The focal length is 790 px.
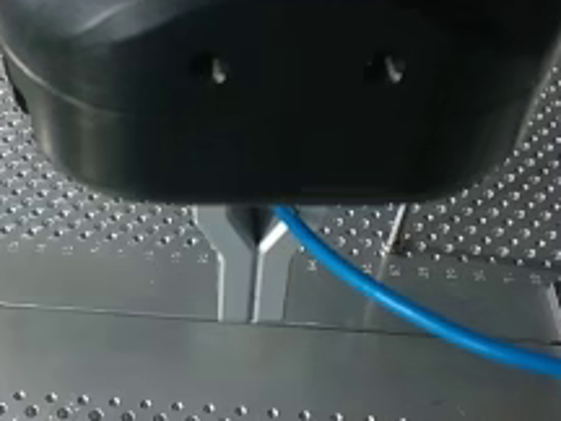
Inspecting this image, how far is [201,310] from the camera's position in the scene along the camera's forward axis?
0.54 metres

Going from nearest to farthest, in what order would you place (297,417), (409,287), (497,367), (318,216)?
1. (297,417)
2. (497,367)
3. (409,287)
4. (318,216)

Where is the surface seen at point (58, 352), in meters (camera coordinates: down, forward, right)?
(0.093, 0.501, -0.145)

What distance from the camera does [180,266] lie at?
564mm

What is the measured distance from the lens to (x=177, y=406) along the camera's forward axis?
1.597 feet

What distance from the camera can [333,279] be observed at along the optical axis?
0.57 m

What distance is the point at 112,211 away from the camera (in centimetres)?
59.5

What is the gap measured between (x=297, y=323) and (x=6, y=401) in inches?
7.81

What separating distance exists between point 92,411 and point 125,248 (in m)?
0.14

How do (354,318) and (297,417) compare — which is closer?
(297,417)

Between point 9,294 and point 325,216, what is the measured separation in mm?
244

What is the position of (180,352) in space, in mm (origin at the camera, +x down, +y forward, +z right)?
(93, 512, -66)

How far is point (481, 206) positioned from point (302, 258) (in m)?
0.15

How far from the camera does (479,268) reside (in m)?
0.59

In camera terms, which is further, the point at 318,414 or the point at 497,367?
the point at 497,367

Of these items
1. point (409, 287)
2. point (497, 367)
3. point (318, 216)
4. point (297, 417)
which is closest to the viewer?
point (297, 417)

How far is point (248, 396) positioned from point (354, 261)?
142 millimetres

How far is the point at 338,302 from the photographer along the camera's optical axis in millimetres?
555

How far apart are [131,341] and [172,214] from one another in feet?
0.40

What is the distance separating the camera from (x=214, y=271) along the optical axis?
0.56 meters

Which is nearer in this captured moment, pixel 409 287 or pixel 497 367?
pixel 497 367

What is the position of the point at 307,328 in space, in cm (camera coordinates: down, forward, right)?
(8.0, 53.7, 1.9)

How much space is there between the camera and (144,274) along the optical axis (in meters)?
0.56
